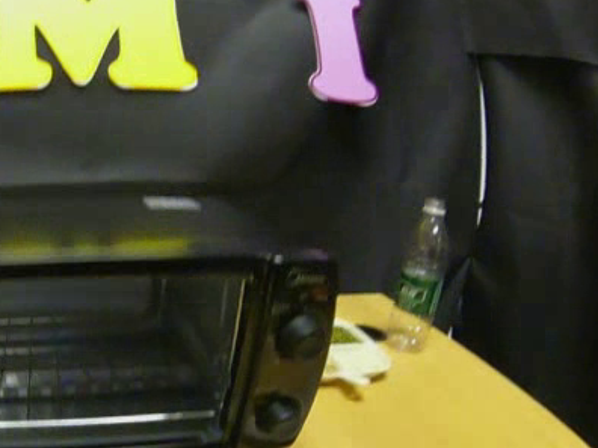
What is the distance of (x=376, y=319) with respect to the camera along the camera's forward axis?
2.237ft

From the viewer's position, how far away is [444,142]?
2.933ft

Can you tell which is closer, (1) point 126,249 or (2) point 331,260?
(1) point 126,249

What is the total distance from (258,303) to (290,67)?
1.900 feet

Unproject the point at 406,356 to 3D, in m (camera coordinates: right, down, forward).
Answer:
(0.146, 0.171, 0.582)

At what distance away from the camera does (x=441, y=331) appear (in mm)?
910

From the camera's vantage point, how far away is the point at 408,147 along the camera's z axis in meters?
0.89

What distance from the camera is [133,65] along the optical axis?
24.64 inches

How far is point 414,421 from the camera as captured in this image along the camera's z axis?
0.44 metres

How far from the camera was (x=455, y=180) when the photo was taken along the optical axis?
896mm

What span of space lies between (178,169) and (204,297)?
1.178ft

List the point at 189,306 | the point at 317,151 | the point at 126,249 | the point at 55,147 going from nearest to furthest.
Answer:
the point at 126,249 → the point at 189,306 → the point at 55,147 → the point at 317,151

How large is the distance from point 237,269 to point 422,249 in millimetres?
345

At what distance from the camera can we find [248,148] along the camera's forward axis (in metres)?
0.73

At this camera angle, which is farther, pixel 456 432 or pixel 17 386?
pixel 456 432

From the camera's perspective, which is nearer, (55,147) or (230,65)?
(55,147)

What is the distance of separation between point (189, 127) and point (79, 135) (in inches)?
6.22

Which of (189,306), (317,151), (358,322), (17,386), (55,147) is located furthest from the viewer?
(317,151)

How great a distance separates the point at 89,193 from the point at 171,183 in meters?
0.12

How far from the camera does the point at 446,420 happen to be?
456mm

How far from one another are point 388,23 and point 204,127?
0.48 m

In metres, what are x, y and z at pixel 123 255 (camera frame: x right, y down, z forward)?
(-0.094, 0.019, 0.244)

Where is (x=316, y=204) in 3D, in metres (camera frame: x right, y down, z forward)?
(0.031, -0.037, 0.813)
